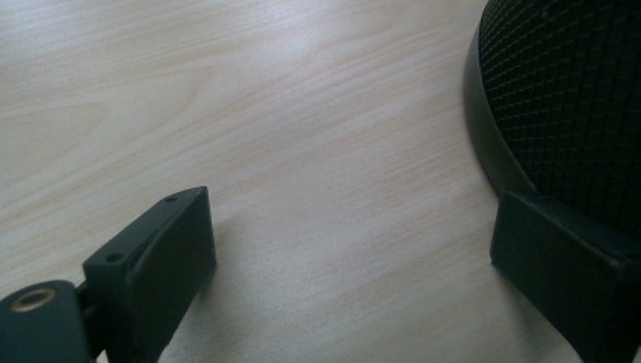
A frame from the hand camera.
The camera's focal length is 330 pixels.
When you look at this photo, can you tell me which of the two, the spot at pixel (398, 50) or the spot at pixel (207, 276), is positioned farther away from the camera that took it? Reply in plain English.
The spot at pixel (398, 50) is further away.
I want to know how far the spot at pixel (608, 117) is from the camera. A rough figure will do. Reply in plain English.
Looks like 7 centimeters.
How far does the spot at pixel (204, 179) lie from the point of view of this shot? A rough figure will do. Reply in plain English.
Its depth is about 11 centimeters.
Tell me how far it is between the spot at pixel (204, 179) and the spot at pixel (192, 82). A rough figure will do. Reply in plain English.
I'd say 5 centimeters.
Tell me the distance between the spot at pixel (112, 100) and the spot at pixel (398, 50). A rough figure will do. Reply in plain English.
My estimate is 12 centimeters.
The spot at pixel (192, 82): less than 30 centimeters from camera?
yes
As seen in the photo, which lies farther from the camera: the spot at pixel (269, 335) or the spot at pixel (112, 100)? Reply in plain English.
That's the spot at pixel (112, 100).
